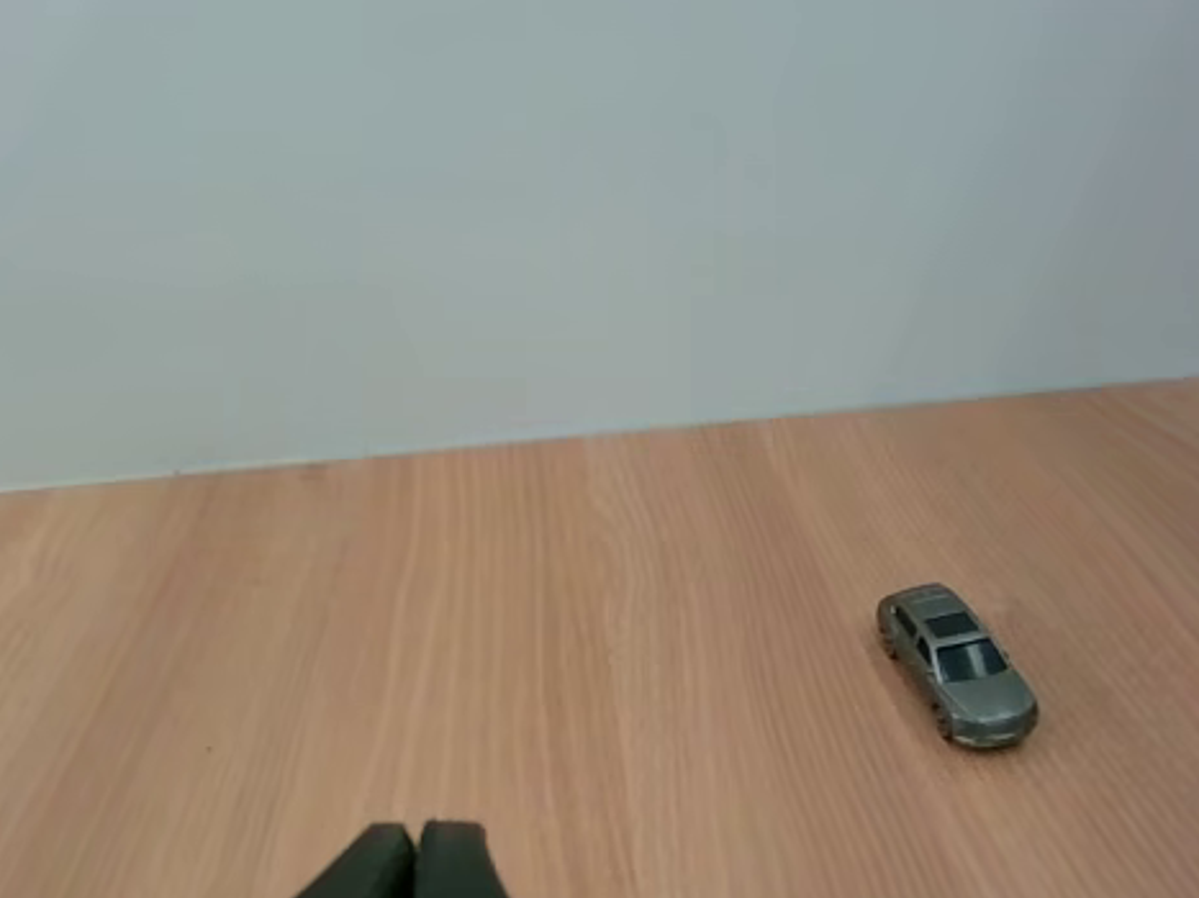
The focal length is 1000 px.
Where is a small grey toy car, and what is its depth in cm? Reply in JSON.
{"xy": [984, 709], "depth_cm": 28.7}
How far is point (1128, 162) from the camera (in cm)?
42.2
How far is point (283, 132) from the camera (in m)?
0.404
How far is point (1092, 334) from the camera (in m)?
0.465
